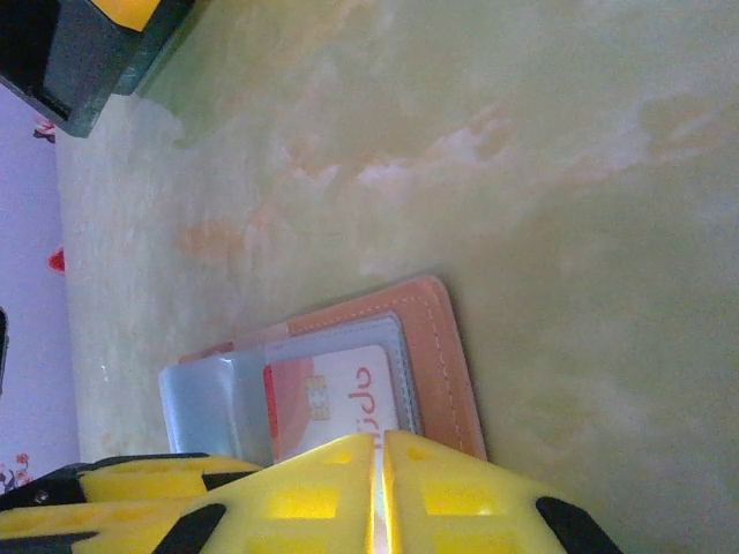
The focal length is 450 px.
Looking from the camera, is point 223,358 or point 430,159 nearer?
point 430,159

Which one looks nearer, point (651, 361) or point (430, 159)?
point (651, 361)

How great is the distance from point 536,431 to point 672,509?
22mm

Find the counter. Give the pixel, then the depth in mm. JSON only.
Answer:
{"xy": [554, 173], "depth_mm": 74}

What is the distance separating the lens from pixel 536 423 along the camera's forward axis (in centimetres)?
7.9

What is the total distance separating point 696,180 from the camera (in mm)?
60

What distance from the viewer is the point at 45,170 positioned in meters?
0.59

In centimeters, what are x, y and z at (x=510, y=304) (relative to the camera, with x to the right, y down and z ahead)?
(2.5, 0.5, 8.2)

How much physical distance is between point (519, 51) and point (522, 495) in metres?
0.07

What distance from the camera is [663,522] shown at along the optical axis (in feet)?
0.21

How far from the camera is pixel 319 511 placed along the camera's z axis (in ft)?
0.23

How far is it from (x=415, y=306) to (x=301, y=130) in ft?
0.21

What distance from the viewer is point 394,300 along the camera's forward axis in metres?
0.10

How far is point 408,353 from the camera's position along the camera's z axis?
0.10 meters

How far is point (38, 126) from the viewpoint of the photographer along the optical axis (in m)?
0.58

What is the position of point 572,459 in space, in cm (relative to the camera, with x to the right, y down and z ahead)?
(3.3, 3.0, 7.5)

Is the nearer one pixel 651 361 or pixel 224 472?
pixel 651 361

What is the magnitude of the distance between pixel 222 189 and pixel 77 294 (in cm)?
36.7
